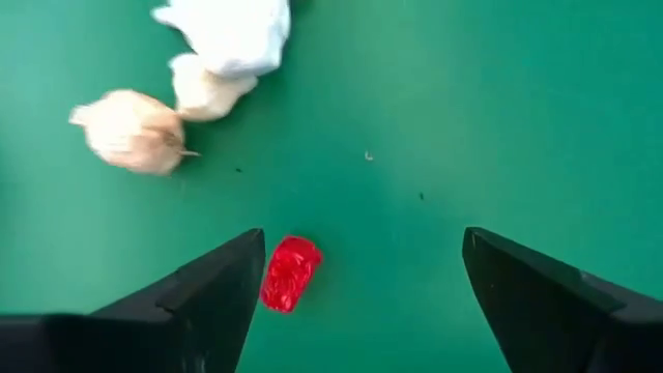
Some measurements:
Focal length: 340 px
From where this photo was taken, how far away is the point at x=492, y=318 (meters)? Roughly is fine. 0.09
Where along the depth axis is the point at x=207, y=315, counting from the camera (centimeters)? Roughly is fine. 6
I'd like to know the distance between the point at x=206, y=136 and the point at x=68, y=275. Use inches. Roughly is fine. 5
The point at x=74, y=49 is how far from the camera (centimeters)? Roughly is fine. 19
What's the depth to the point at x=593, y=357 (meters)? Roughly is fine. 0.06
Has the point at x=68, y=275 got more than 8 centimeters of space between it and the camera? yes
